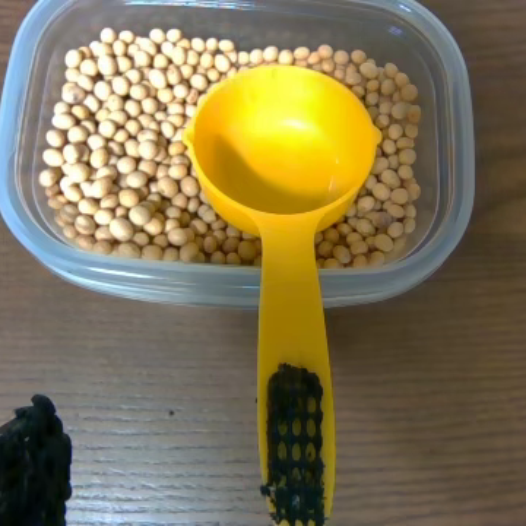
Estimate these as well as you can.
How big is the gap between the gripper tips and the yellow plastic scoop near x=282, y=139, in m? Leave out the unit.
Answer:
0.125
